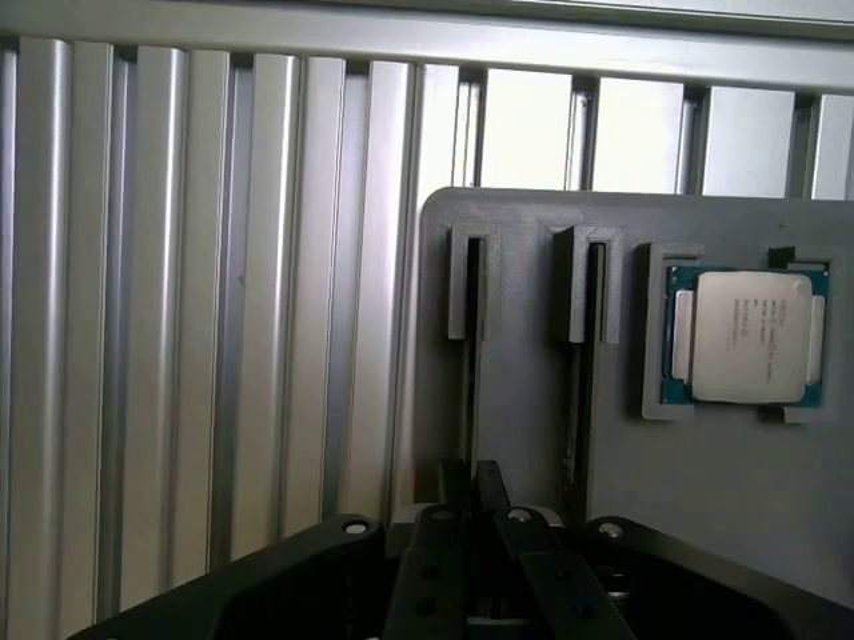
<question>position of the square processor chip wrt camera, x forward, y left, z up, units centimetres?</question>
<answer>(16.4, -10.1, -0.1)</answer>
